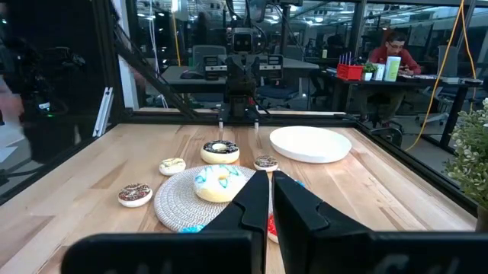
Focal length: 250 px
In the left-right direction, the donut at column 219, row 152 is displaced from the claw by 0.072 metres to the left.
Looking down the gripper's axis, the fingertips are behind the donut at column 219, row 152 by 0.370 metres.
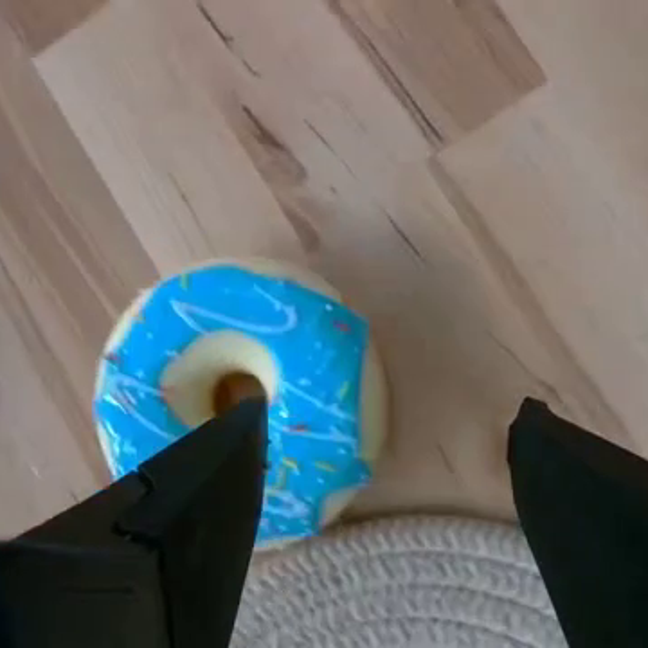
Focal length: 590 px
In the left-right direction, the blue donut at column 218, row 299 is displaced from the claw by 0.043 metres to the left.
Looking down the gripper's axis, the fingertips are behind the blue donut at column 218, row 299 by 0.049 metres.
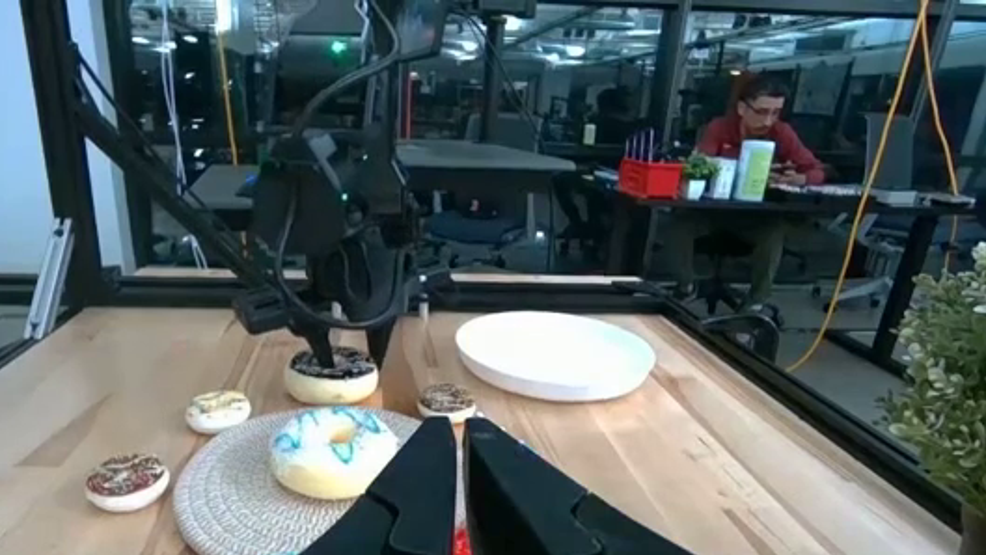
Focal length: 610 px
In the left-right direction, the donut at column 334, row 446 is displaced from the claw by 0.057 metres to the left.
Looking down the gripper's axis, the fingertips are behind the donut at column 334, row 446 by 0.239 metres.
